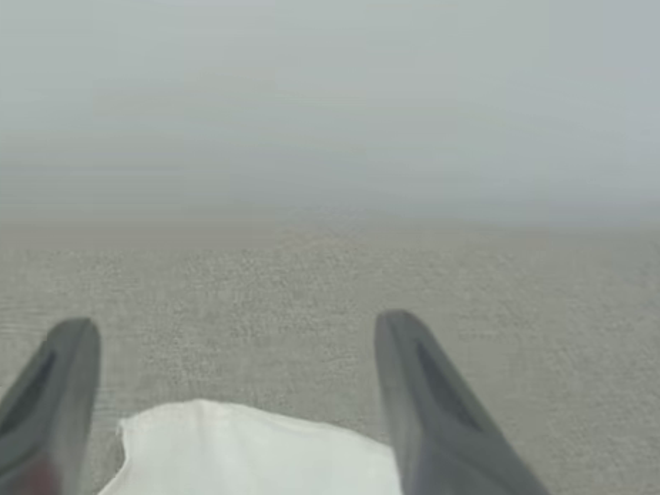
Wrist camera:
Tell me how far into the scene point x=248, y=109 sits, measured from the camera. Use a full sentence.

The z-distance from the camera to point x=248, y=109 is 0.511 m.

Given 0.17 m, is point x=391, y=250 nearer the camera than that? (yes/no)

No.

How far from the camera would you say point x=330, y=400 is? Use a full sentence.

The camera depth at point x=330, y=400 is 0.296 m.

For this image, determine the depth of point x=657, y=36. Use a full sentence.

The camera sees point x=657, y=36 at a depth of 0.571 m.

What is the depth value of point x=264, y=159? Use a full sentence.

The estimated depth of point x=264, y=159 from the camera is 0.546 m.

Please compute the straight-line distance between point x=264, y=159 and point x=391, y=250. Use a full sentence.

Point x=264, y=159 and point x=391, y=250 sit about 0.185 m from each other.

